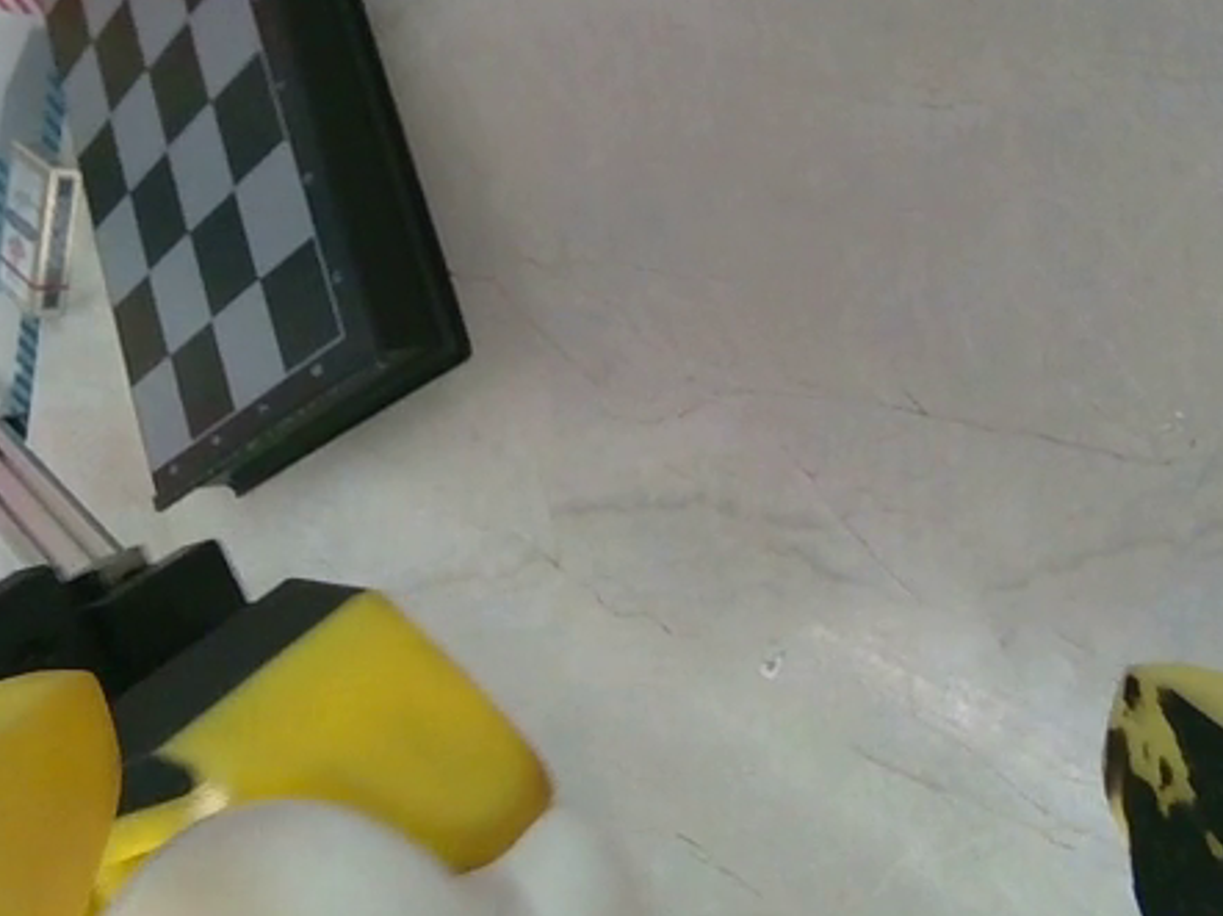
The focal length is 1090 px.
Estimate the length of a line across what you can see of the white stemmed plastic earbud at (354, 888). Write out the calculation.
True span ≈ 4.9 cm
Opposite edges: (125, 888), (635, 888)
Span in the image = 635 - 125 = 510 px
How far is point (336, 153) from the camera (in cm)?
39.5
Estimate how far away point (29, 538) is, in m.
0.676
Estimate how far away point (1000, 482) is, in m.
0.276
